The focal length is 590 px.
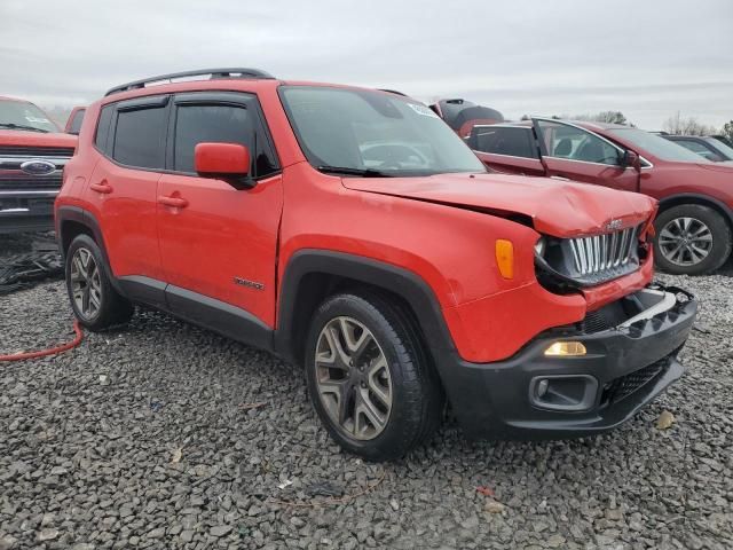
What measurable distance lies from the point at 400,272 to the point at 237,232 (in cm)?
113

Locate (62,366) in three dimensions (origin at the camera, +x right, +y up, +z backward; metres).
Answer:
(-2.04, -0.61, -3.99)

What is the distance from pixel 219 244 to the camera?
10.8 ft

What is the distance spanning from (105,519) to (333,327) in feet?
4.10

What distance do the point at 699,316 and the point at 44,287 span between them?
6.24m

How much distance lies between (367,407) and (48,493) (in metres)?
1.44

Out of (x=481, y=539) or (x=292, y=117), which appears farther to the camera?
(x=292, y=117)

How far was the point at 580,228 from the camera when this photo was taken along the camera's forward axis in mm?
2361

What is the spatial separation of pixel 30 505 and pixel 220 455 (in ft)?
2.67

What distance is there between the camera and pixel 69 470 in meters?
2.77

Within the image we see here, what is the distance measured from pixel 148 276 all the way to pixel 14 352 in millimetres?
1246

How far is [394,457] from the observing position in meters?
2.70

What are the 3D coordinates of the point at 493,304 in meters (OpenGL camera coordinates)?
(0.48, -0.11, -2.26)

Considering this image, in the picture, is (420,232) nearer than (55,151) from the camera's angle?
Yes

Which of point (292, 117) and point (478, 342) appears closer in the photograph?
point (478, 342)

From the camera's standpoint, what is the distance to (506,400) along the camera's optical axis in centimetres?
232

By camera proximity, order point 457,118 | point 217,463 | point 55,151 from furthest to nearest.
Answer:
point 457,118
point 55,151
point 217,463

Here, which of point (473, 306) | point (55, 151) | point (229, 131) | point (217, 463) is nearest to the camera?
point (473, 306)

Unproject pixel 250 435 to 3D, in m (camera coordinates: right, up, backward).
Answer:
(-0.60, -0.84, -3.09)

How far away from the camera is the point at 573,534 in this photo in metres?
2.36

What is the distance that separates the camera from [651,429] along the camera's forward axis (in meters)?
3.10

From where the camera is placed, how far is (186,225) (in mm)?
3490

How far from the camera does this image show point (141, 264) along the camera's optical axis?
397cm
